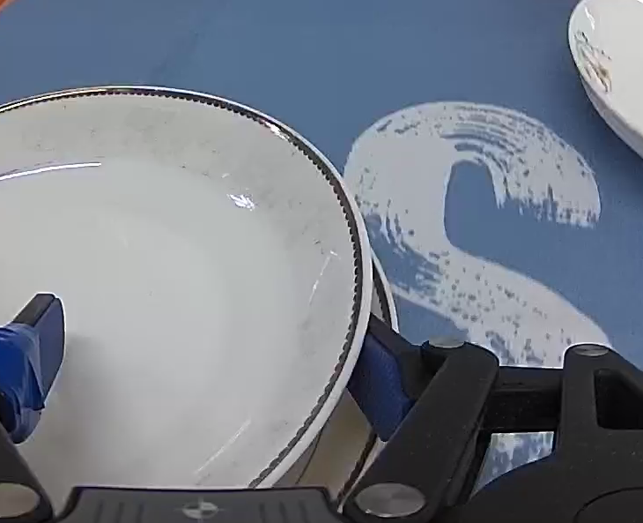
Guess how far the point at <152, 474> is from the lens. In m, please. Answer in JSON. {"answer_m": 0.131}
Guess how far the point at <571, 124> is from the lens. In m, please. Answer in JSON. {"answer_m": 0.272}
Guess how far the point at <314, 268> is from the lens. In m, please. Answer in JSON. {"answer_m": 0.151}
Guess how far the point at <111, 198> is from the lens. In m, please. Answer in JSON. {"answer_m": 0.181}
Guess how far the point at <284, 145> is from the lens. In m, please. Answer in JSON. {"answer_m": 0.167}
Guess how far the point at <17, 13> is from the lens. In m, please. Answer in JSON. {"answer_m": 0.400}
